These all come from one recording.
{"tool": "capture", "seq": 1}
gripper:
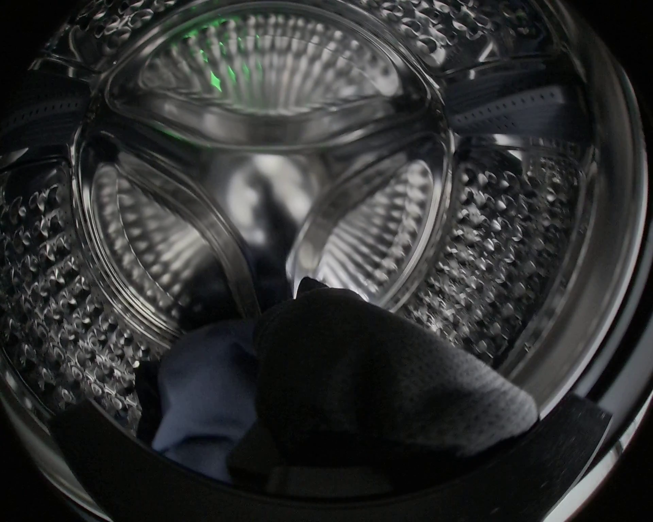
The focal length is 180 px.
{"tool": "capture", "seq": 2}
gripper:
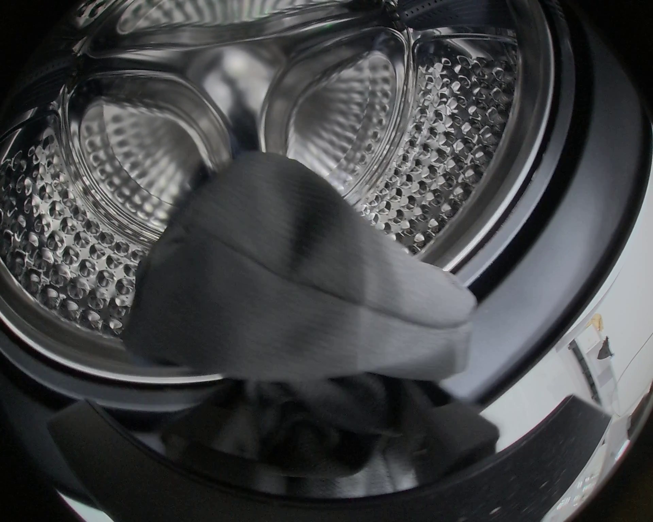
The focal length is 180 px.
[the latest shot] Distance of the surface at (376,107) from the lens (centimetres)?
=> Looks like 21.7 centimeters.
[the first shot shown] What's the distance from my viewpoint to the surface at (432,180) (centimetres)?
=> I'd estimate 21.5 centimeters.
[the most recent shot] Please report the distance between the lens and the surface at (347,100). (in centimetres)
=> Close to 19.6 centimeters.
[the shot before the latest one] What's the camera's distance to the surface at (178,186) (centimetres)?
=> Close to 12.0 centimeters.
